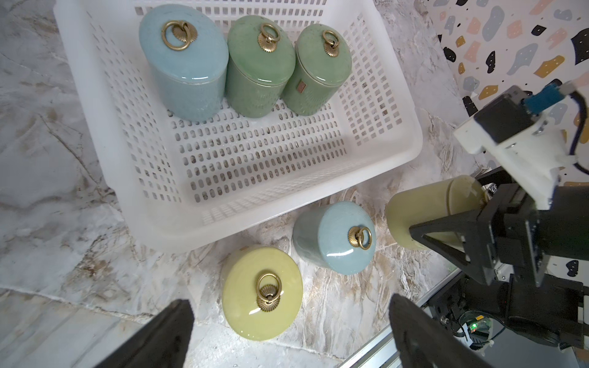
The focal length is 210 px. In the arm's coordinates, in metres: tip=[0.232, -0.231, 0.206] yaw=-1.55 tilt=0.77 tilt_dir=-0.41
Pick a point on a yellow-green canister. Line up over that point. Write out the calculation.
Yellow-green canister: pixel (260, 293)
Where the gripper would land: (250, 274)
Gap right in the image ≈ 0.010 m
Gap up in the image ≈ -0.014 m
Image right, in the arm's axes = (cos(yaw), sin(yaw)) = (cos(-1.55), sin(-1.55)) = (0.021, -1.000)
Image up, in the arm's axes = (-sin(yaw), cos(yaw)) = (1.000, 0.021)
Move = gap right × image right + gap up × image up = 0.010 × (0.021, -1.000) + (-0.014) × (1.000, 0.021) = (-0.014, -0.010) m
Target = tip + move = (0.232, -0.231) + (-0.014, -0.010) = (0.218, -0.241) m
Length of the move = √((-0.014)² + (-0.010)²) = 0.017 m
Lined up already (within 0.02 m)? 0.017 < 0.02, so yes
